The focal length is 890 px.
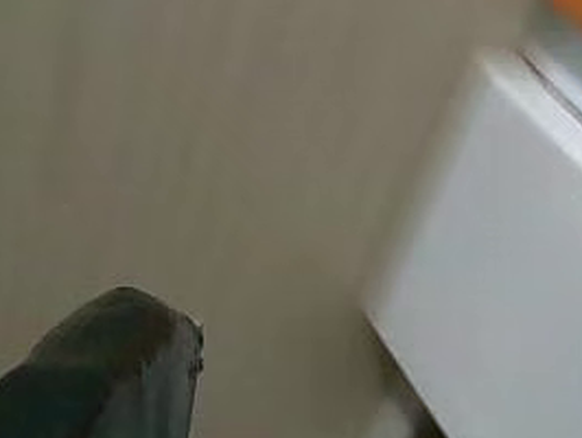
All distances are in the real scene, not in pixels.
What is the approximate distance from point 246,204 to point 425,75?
0.090 m

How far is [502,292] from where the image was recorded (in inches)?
14.05

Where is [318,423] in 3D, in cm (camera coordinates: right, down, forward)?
(1.5, 11.3, 48.9)

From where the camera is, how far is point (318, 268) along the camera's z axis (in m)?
0.416

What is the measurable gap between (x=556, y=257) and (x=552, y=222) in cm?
1.3

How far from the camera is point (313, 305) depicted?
429 millimetres

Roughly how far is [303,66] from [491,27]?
8.1 cm

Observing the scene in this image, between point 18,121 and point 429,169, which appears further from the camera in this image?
point 429,169

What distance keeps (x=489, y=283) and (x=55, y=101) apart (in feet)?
0.586

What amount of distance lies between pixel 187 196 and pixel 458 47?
0.123 metres

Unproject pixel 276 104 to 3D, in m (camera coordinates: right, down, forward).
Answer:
(-0.004, -0.043, 0.349)

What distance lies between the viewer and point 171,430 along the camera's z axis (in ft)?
0.305

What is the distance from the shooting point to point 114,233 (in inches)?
14.11

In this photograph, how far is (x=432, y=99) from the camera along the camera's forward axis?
375 mm

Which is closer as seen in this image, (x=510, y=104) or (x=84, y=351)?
(x=84, y=351)

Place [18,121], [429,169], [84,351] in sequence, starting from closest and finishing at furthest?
[84,351] → [18,121] → [429,169]

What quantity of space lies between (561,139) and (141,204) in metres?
0.161

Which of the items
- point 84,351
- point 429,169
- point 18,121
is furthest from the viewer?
point 429,169

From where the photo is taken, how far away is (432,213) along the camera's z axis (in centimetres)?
39.5

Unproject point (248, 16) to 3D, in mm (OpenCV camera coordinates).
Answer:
(-14, -69, 321)

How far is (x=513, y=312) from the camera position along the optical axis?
0.352 m

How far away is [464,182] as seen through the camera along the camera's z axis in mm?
375
